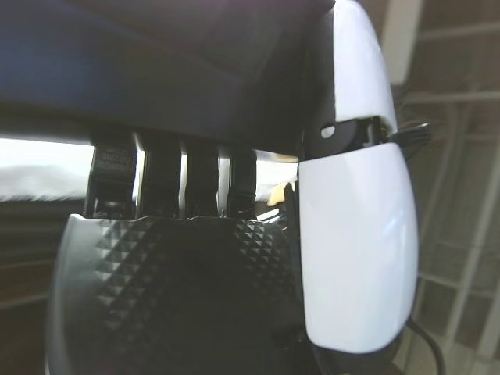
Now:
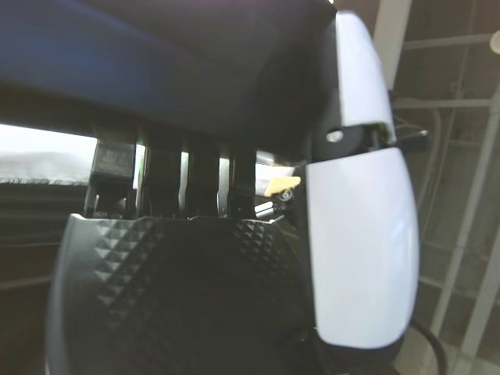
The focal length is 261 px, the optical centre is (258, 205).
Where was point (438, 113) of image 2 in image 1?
[452, 107]
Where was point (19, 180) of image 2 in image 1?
[9, 197]
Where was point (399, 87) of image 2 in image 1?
[412, 81]
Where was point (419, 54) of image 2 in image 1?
[432, 45]
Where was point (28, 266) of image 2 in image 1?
[27, 282]
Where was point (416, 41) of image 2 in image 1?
[429, 31]
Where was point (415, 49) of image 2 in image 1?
[429, 40]
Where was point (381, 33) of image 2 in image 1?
[392, 24]
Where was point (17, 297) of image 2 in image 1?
[16, 314]
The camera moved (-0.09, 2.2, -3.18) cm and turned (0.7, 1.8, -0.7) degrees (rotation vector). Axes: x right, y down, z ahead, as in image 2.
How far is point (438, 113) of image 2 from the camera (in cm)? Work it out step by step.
Same point in image 1: (452, 107)
Lens distortion: too large to triangulate
Estimated depth ≈ 190.3 cm
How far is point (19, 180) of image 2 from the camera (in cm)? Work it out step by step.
Same point in image 1: (9, 197)
Lens distortion: too large to triangulate
Estimated depth ≈ 32.4 cm
